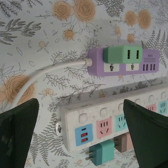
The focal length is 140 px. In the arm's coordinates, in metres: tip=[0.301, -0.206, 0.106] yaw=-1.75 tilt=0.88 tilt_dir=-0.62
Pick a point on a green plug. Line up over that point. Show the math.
Green plug: pixel (122, 55)
Where the gripper would land: (55, 90)
Gap right in the image ≈ 0.073 m
Gap up in the image ≈ 0.055 m
Image right, in the arm's axes = (cos(yaw), sin(yaw)) = (cos(-1.75), sin(-1.75)) = (-0.178, -0.984)
Image up, in the arm's axes = (-sin(yaw), cos(yaw)) = (0.984, -0.178)
Move = gap right · image right + gap up · image up = 0.073 · (-0.178, -0.984) + 0.055 · (0.984, -0.178) = (0.041, -0.082) m
Goal = tip + move = (0.301, -0.206) + (0.041, -0.082) = (0.342, -0.288) m
Length of the move = √(0.041² + (-0.082)²) = 0.092 m
Lined up before the move (within 0.02 m)? 0.092 ≥ 0.02, so no
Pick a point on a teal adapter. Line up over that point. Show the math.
Teal adapter: pixel (100, 154)
Where the gripper would land: (55, 90)
Gap right in the image ≈ 0.082 m
Gap up in the image ≈ -0.128 m
Image right, in the arm's axes = (cos(yaw), sin(yaw)) = (cos(-1.75), sin(-1.75)) = (-0.178, -0.984)
Image up, in the arm's axes = (-sin(yaw), cos(yaw)) = (0.984, -0.178)
Move = gap right · image right + gap up · image up = 0.082 · (-0.178, -0.984) + (-0.128) · (0.984, -0.178) = (-0.141, -0.058) m
Goal = tip + move = (0.301, -0.206) + (-0.141, -0.058) = (0.160, -0.264) m
Length of the move = √((-0.141)² + (-0.058)²) = 0.152 m
Lined up before the move (within 0.02 m)? 0.152 ≥ 0.02, so no
